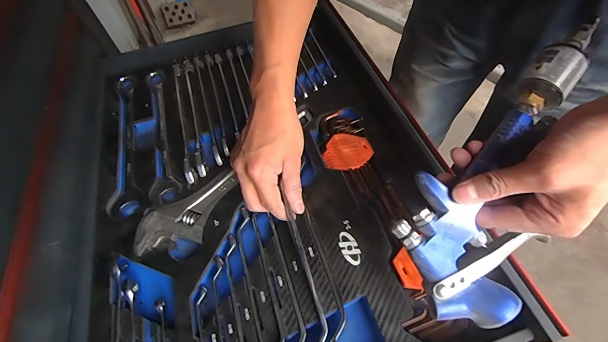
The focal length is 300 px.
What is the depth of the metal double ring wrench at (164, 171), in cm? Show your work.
Edges: (162, 71), (165, 203)
True span across the line of sight ≈ 20.4 cm
Apparent span = √((165 - 162)² + (203 - 71)²) = 132 px
Depth = focal length · true span / apparent span = 300 · 20.4 / 132 = 46.4 cm
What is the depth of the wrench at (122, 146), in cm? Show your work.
Edges: (122, 76), (122, 217)
True span across the line of sight ≈ 21.3 cm
Apparent span = 217 - 76 = 141 px
Depth = focal length · true span / apparent span = 300 · 21.3 / 141 = 45.3 cm
